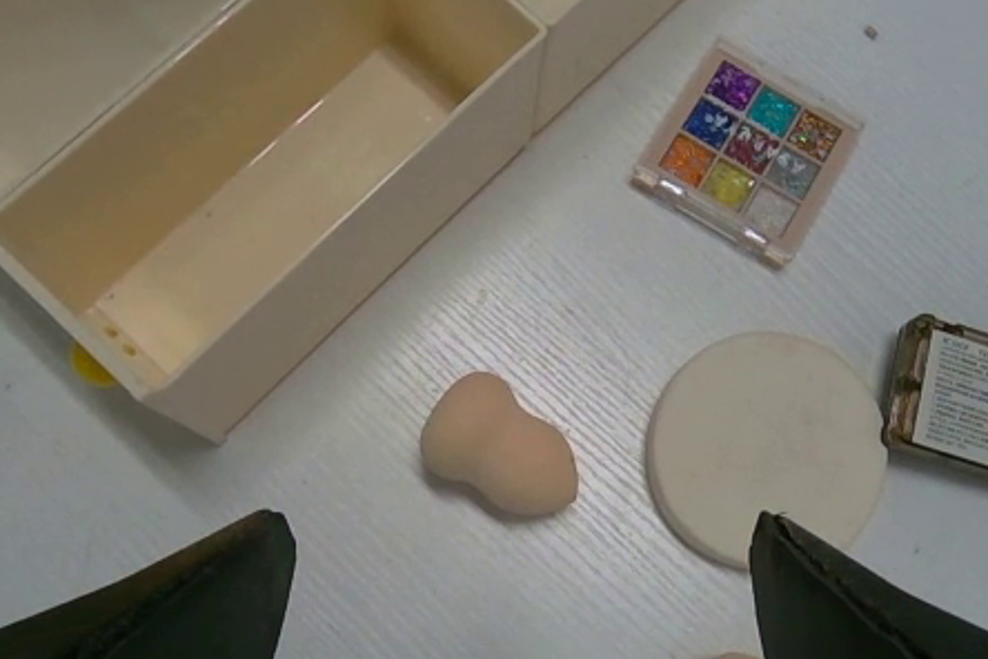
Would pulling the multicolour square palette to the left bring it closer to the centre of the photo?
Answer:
Yes.
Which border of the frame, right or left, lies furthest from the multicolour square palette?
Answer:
Left.
